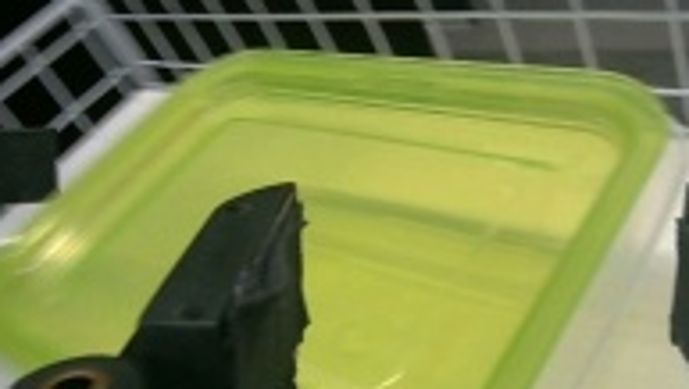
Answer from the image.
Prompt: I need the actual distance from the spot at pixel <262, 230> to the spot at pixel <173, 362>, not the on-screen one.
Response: Around 0.9 in.

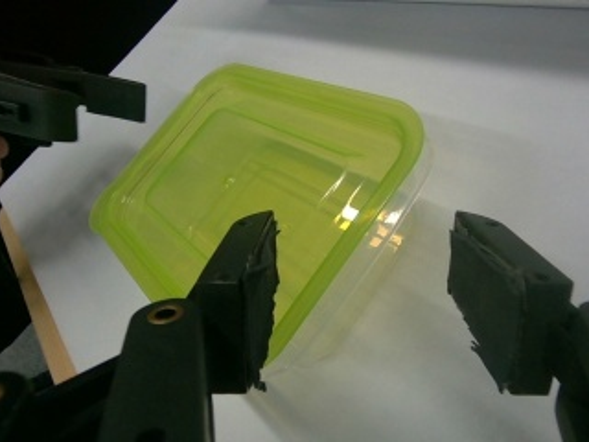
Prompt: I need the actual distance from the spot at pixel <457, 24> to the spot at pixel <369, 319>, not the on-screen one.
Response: Around 6.8 in.

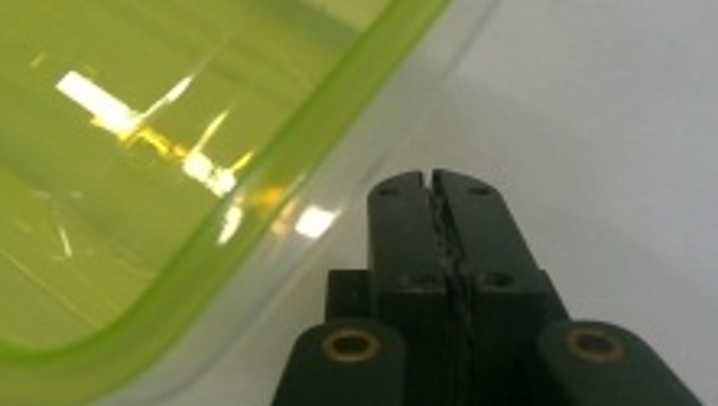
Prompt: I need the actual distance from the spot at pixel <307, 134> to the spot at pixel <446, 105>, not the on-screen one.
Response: Around 1.2 in.

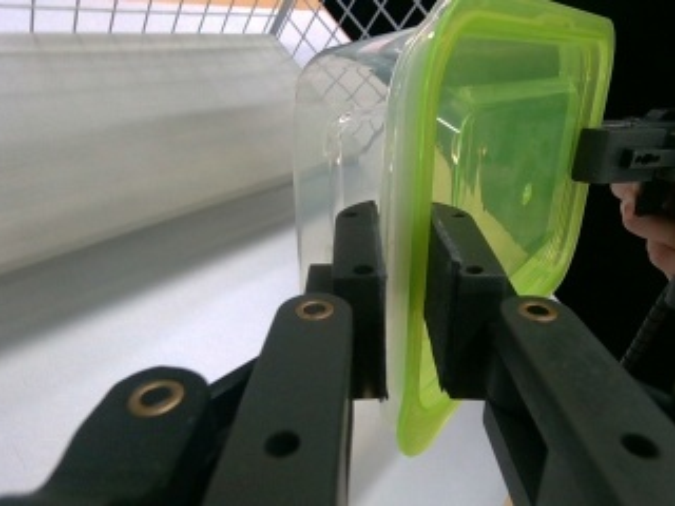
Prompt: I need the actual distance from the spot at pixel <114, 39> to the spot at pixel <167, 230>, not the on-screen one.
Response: Around 6.3 in.

